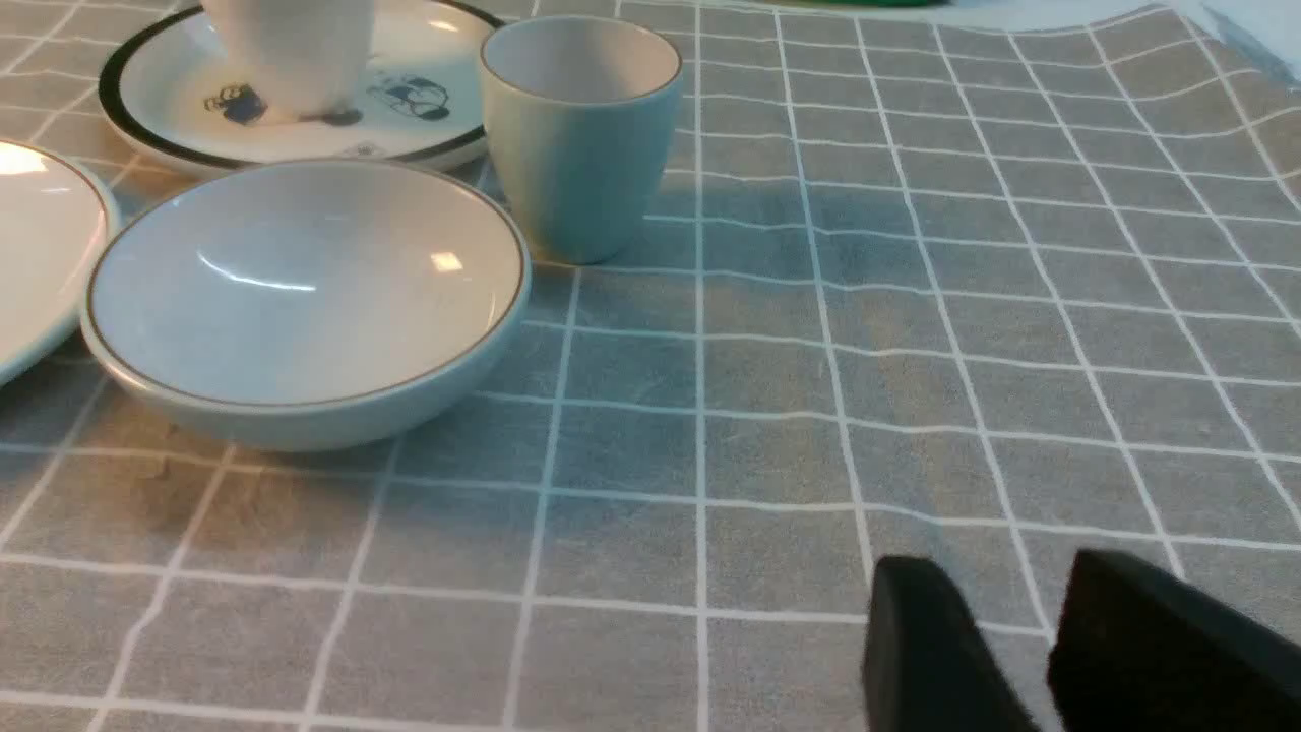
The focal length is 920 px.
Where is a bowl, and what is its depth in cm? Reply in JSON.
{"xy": [305, 295], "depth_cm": 32.8}
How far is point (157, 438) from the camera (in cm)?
28.7
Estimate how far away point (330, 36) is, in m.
0.40
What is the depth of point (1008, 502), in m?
0.30
